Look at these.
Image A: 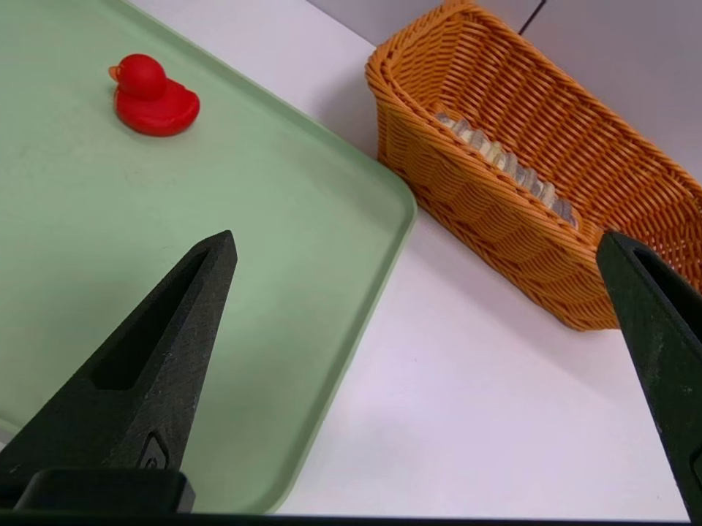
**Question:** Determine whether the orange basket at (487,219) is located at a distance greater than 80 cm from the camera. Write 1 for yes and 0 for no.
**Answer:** 0

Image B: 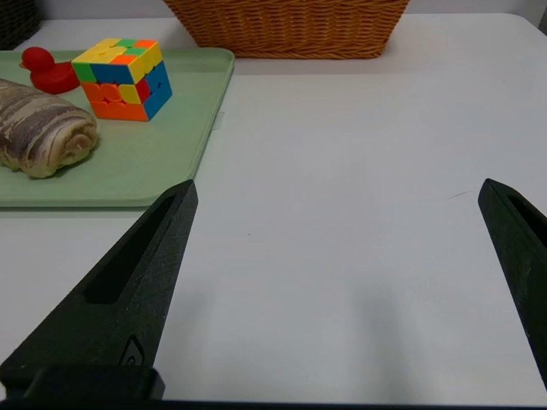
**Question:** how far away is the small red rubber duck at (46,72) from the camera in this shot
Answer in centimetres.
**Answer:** 40.1 cm

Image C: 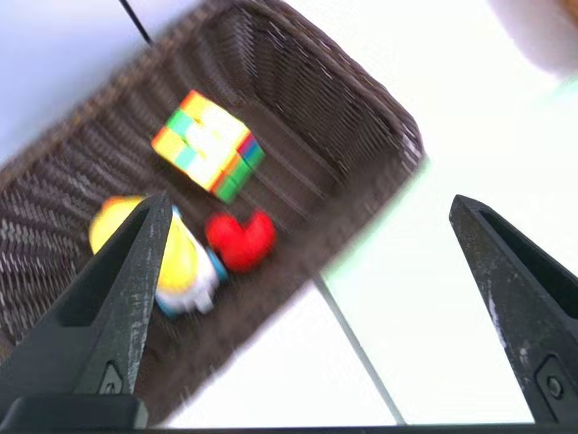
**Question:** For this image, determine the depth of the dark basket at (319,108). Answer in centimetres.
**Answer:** 31.3 cm

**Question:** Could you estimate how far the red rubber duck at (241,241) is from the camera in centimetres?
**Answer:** 30.0 cm

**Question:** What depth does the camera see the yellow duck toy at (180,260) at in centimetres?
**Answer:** 27.5 cm

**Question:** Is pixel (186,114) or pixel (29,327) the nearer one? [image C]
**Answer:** Pixel (29,327)

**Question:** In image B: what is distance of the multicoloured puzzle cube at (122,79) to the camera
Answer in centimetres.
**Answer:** 33.1 cm

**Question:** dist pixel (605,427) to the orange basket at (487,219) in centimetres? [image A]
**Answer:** 17.3 cm

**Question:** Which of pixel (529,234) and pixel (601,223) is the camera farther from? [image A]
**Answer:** Pixel (601,223)

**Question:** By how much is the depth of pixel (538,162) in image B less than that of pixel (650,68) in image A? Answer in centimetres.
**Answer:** 11.0 cm

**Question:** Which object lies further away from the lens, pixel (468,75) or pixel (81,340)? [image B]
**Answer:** Pixel (468,75)

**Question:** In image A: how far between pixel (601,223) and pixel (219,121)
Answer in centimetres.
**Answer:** 35.3 cm

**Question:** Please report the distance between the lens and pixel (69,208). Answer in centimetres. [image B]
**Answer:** 28.2 cm

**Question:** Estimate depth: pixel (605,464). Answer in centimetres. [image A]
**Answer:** 31.6 cm

